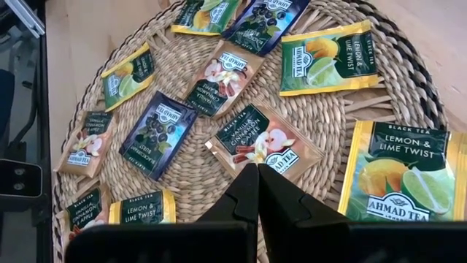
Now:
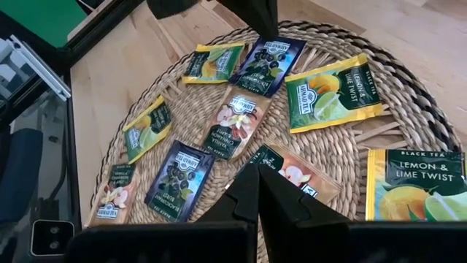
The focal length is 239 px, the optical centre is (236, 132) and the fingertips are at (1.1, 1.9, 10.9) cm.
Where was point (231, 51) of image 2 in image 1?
[228, 2]
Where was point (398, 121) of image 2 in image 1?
[391, 95]
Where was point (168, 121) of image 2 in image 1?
[152, 71]
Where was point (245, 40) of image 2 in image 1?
out of view
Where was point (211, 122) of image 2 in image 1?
[198, 76]
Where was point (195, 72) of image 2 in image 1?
[186, 21]
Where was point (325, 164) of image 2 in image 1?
[311, 131]
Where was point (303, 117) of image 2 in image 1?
[295, 80]
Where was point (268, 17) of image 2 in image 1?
out of view
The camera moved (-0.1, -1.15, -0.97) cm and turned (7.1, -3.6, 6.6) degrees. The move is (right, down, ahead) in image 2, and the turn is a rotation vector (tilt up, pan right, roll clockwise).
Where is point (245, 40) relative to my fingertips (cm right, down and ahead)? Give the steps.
In image 1: out of view, so can't triangulate
Depth by eye: about 29.3 cm
Right of the camera = (x - centre x) * depth / focal length = (245 - 236) * 29.3 / 239 = 1.1 cm
Down from the camera = (y - centre y) * depth / focal length = (40 - 132) * 29.3 / 239 = -11.3 cm
Offset = (right, down, depth) - fingertips = (1.1, -11.3, 29.3) - (1.1, 1.9, 10.9) = (0.0, -13.2, 18.4) cm
Would closing now pinch that exact spot? no
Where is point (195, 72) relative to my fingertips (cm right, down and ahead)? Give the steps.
In image 1: (186, 21)
Lens distortion: small, but there's too little parallax to triangulate reliably
Depth by eye: about 30.1 cm
Right of the camera = (x - centre x) * depth / focal length = (195 - 236) * 30.1 / 239 = -5.2 cm
Down from the camera = (y - centre y) * depth / focal length = (72 - 132) * 30.1 / 239 = -7.6 cm
Offset = (right, down, depth) - fingertips = (-5.2, -7.6, 30.1) - (1.1, 1.9, 10.9) = (-6.3, -9.5, 19.2) cm
Would closing now pinch that exact spot? no
